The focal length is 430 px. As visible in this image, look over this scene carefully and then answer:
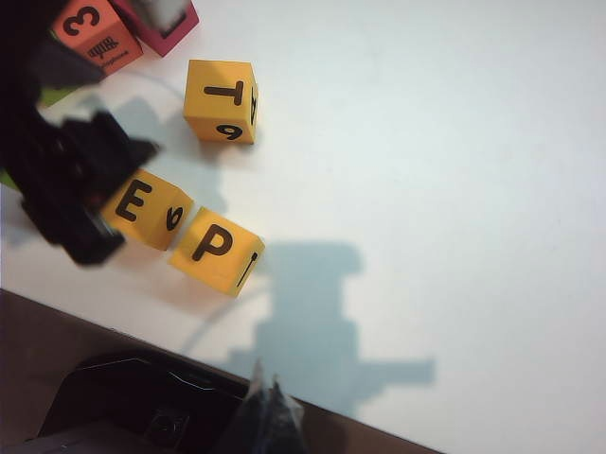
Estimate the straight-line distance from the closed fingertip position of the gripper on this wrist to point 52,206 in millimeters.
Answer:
116

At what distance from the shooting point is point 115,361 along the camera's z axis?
38.56 inches

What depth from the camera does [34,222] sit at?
0.162m

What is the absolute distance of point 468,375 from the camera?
1.149ft

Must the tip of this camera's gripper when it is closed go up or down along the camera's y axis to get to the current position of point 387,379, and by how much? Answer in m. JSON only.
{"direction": "down", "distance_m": 0.088}

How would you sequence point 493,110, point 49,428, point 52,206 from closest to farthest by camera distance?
point 52,206 < point 493,110 < point 49,428

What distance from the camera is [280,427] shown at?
84 mm

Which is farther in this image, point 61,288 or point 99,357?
point 99,357

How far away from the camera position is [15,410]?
3.499 ft

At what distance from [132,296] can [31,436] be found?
0.987m

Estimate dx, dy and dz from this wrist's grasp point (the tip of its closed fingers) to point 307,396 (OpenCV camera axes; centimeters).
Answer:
(0.8, 10.1, 25.2)

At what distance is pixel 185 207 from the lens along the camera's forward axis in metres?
0.361

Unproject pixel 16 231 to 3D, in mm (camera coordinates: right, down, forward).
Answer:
(-253, 5, 374)

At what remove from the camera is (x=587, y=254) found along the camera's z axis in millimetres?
368

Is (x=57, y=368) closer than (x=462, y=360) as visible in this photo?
No

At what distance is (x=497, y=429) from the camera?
0.342 meters

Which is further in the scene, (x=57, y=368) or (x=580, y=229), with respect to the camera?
(x=57, y=368)

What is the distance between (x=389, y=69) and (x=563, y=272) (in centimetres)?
23.5

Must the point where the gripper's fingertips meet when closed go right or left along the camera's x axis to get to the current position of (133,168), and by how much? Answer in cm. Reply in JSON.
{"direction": "left", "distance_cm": 6.4}

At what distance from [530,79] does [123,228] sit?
0.377 meters

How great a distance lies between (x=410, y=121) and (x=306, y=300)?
0.611 ft

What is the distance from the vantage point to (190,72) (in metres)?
0.348

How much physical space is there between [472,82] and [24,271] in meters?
0.430

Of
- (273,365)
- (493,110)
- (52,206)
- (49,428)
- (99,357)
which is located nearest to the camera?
(52,206)

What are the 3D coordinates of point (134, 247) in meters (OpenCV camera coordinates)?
(-0.149, 0.019, 0.371)

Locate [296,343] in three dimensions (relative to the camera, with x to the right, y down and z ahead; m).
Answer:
(-0.010, 0.098, 0.356)

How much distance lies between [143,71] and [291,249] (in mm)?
217
